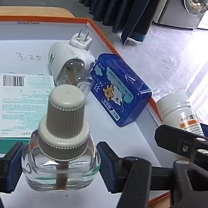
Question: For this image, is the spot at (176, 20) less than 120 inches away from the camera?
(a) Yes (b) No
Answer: a

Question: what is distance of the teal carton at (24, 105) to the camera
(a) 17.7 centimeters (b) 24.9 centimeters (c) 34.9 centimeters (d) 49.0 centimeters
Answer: b

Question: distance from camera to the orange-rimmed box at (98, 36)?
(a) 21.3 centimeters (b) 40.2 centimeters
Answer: b

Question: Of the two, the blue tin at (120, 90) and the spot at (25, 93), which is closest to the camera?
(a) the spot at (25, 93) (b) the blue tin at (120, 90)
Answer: a

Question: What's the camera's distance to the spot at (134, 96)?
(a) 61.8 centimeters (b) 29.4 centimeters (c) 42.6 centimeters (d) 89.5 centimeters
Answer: b

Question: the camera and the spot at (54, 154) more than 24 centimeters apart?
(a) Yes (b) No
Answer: b

